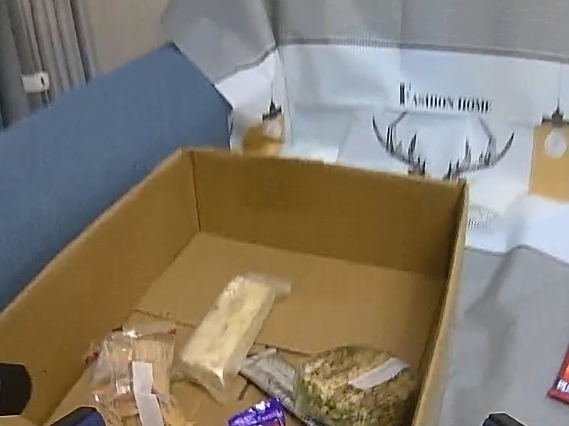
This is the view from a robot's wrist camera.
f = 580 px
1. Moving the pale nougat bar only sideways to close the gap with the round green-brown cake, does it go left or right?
Right.
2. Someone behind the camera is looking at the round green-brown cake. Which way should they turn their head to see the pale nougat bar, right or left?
Left.
